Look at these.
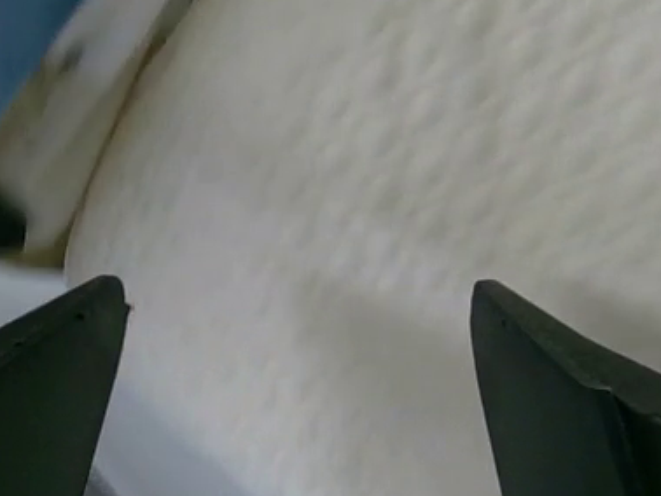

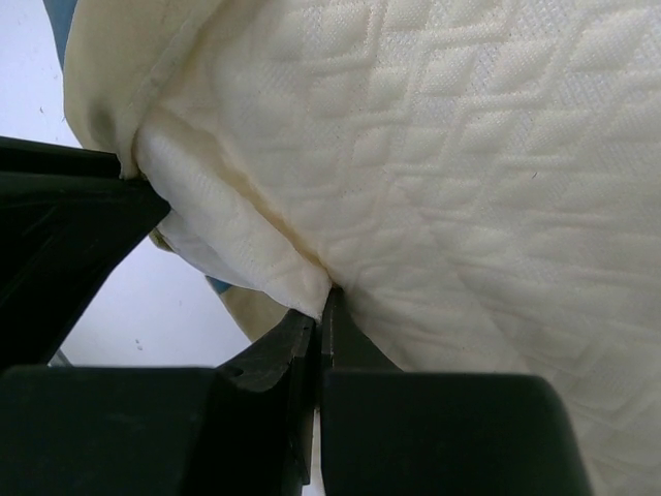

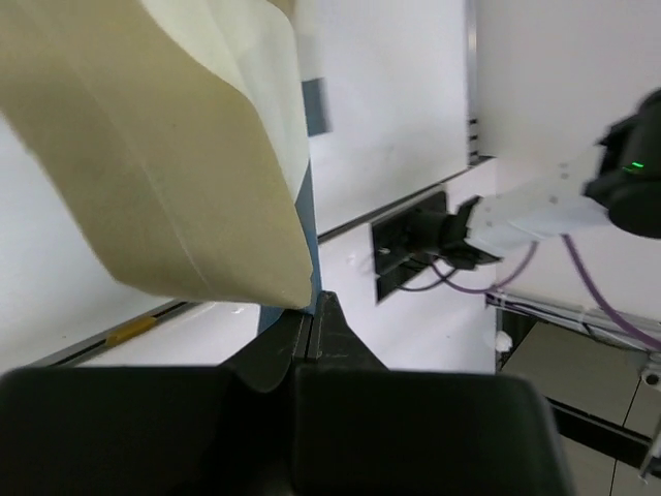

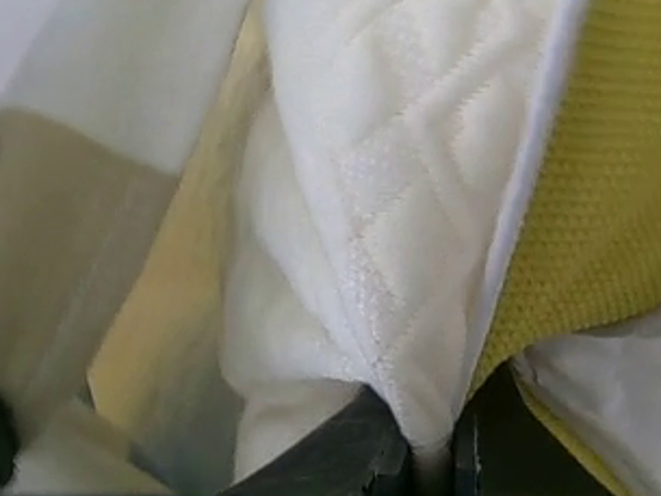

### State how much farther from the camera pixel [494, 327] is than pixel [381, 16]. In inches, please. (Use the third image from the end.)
1.1 in

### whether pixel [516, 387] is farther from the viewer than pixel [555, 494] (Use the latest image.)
Yep

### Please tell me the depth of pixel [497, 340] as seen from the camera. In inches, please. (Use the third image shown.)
37.8 in

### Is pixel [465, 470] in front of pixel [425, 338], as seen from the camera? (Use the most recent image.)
Yep

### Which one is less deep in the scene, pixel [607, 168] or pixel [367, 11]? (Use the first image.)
Pixel [607, 168]

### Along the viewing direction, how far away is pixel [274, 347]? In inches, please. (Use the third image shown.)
3.4 in

